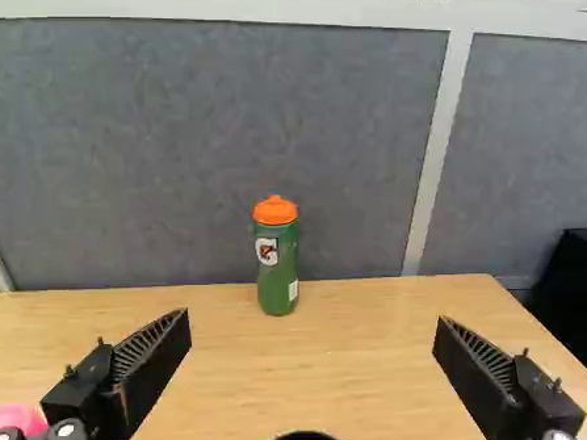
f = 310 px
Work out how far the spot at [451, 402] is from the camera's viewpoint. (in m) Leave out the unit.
0.403

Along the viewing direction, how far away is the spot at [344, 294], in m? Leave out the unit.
0.623

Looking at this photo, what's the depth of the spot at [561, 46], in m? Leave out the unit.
0.533

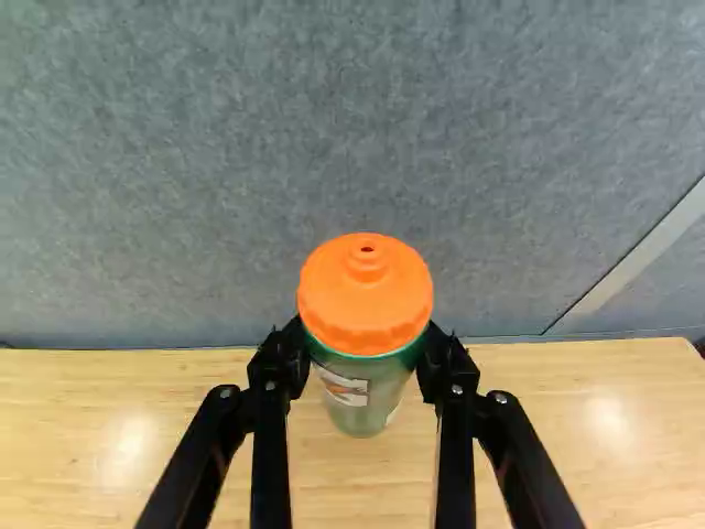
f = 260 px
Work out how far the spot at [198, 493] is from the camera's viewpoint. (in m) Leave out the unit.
0.086

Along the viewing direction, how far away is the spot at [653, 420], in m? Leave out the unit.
0.303

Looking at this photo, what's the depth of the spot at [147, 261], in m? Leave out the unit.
0.260

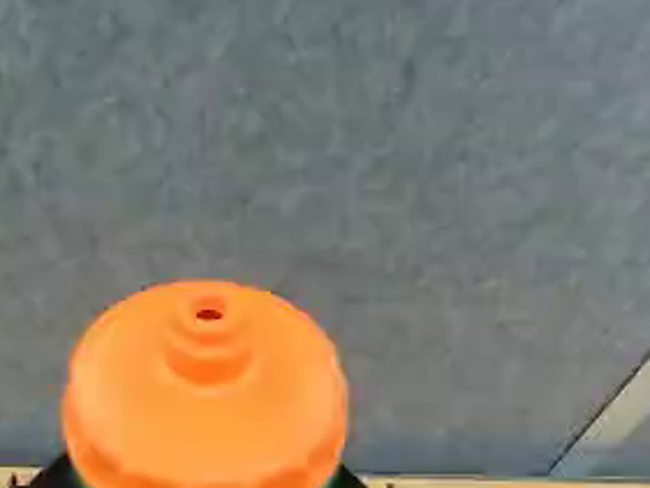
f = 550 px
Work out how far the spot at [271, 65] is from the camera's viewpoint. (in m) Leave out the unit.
0.302

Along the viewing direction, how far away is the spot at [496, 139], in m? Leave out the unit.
0.347

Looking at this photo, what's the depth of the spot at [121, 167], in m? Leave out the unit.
0.314

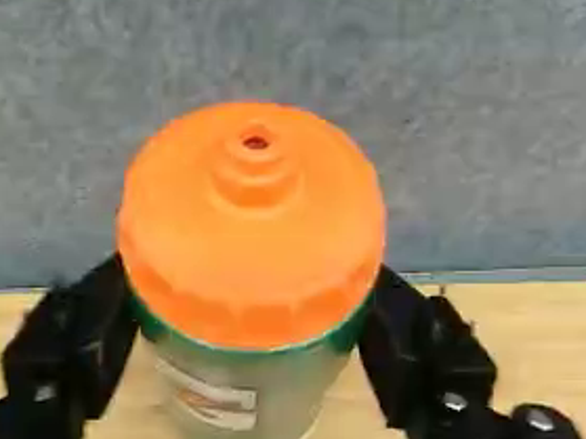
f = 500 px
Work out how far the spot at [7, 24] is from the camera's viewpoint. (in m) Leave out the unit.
0.187

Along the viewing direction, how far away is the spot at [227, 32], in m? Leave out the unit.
0.204

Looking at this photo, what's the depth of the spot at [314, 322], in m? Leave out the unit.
0.120

